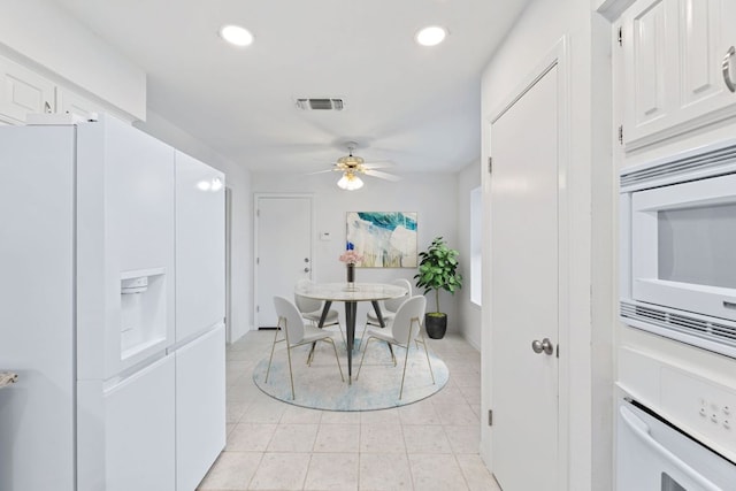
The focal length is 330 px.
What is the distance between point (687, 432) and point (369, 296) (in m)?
2.56

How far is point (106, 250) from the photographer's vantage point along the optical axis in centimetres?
108

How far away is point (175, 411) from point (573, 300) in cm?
170

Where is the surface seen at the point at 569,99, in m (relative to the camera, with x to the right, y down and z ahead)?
(0.71, -0.52, 1.17)

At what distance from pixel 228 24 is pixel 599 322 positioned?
6.64 feet

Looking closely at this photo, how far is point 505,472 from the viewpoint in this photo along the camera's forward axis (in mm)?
1689

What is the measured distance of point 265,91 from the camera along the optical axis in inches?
91.8

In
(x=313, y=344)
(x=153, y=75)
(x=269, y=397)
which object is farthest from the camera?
(x=313, y=344)

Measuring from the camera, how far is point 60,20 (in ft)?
4.98

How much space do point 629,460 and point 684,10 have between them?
1.15 m

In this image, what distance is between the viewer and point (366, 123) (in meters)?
2.92

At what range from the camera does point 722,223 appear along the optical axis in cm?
71

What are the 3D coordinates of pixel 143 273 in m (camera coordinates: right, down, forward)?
(-0.85, 0.10, 1.25)

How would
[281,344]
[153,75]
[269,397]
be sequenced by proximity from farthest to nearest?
[281,344]
[269,397]
[153,75]

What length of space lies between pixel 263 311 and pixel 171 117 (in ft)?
9.87

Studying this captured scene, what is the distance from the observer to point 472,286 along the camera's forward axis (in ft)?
14.5

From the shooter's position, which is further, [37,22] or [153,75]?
[153,75]

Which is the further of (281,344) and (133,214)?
(281,344)

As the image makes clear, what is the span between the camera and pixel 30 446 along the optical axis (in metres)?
1.09

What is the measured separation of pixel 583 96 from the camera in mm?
1105

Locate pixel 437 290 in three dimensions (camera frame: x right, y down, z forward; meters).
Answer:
(1.00, 0.64, 4.77)

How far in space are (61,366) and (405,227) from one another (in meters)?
4.25

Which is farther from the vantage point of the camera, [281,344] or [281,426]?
[281,344]
